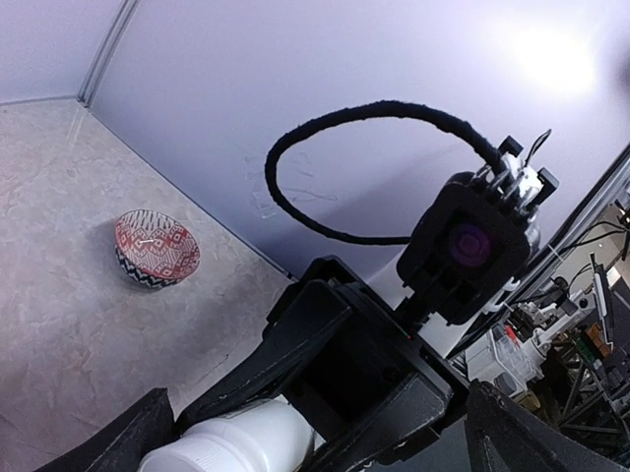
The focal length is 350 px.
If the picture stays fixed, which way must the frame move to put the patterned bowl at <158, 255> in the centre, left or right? left
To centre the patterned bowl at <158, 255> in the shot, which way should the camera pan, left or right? left
